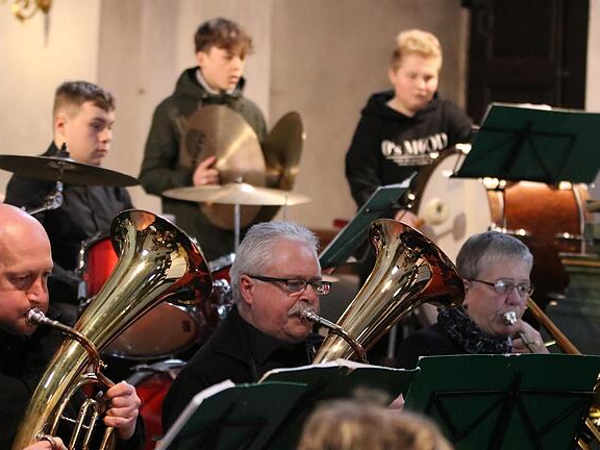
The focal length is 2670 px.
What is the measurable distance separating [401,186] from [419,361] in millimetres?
3423

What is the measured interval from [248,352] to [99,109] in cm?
417

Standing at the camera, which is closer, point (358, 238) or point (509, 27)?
point (358, 238)

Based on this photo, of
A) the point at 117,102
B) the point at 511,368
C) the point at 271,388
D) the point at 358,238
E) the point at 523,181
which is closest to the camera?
the point at 271,388

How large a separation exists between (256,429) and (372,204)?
4.20m

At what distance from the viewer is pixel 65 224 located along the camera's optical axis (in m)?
11.8

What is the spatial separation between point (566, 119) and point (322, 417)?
27.7 ft

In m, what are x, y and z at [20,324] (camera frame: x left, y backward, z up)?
(0.77, -7.31, -0.27)

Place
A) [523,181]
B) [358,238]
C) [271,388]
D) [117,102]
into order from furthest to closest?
[117,102]
[523,181]
[358,238]
[271,388]

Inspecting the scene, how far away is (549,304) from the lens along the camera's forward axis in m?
12.8

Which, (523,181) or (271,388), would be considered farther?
(523,181)

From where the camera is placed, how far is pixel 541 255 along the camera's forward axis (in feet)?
46.2

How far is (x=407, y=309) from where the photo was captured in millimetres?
8516

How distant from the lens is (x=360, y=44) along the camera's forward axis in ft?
64.4

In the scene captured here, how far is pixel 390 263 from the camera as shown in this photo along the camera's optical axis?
852 centimetres

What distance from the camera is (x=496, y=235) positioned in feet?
31.5

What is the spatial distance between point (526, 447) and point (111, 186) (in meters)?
4.40

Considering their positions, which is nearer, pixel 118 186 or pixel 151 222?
pixel 151 222

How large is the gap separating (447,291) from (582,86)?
34.4ft

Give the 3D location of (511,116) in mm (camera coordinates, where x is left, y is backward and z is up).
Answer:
(-981, -12343, 504)

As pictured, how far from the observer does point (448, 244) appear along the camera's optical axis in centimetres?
1428

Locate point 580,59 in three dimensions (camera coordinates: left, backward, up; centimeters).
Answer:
(-200, -1896, 117)

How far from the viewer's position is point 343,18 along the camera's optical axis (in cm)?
1953
